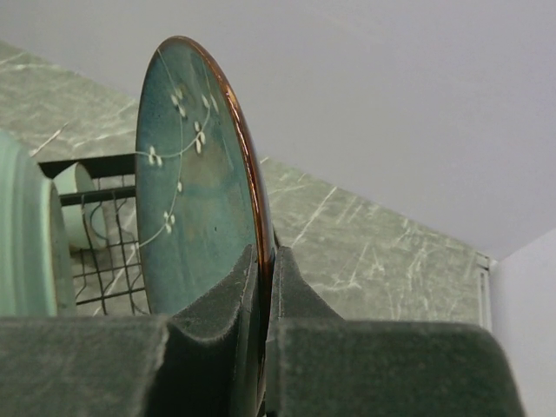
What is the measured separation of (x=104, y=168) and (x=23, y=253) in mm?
447

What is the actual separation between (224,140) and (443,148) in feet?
1.800

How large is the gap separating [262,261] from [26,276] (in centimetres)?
11.5

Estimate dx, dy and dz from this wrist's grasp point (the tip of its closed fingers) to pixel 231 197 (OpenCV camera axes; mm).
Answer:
(-21, -24, 43)

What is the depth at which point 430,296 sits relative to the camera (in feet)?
2.233

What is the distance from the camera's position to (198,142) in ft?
0.701

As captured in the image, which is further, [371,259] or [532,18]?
[371,259]

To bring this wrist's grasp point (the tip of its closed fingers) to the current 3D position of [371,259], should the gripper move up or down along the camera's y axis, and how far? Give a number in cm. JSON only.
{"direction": "down", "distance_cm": 7.5}

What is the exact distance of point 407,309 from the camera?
0.651m

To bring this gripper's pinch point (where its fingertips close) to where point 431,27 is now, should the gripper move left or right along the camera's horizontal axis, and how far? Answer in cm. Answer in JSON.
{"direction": "right", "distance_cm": 21.1}

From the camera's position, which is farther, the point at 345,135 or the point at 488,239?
the point at 488,239

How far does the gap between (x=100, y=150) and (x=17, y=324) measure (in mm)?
691

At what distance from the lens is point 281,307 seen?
85 millimetres

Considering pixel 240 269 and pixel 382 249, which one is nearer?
pixel 240 269

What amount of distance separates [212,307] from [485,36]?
560 millimetres

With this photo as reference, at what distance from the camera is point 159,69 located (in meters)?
0.219

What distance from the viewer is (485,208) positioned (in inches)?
27.44

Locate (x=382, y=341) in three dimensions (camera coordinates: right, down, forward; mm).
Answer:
(9, 11, 32)

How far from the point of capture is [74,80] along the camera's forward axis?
725 millimetres

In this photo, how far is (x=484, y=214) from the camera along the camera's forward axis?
70.9 centimetres

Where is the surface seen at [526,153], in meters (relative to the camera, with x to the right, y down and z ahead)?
(0.400, -0.089, 0.595)

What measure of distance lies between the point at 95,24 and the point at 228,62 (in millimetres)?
244

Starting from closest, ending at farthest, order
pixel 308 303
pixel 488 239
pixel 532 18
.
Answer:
pixel 308 303
pixel 532 18
pixel 488 239

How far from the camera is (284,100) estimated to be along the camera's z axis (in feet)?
2.149

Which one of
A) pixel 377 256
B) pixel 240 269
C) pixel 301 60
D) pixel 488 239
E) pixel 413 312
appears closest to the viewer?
pixel 240 269

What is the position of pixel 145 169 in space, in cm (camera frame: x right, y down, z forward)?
(-9.8, -2.9, 28.1)

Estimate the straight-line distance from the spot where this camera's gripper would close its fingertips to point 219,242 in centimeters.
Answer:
7.0
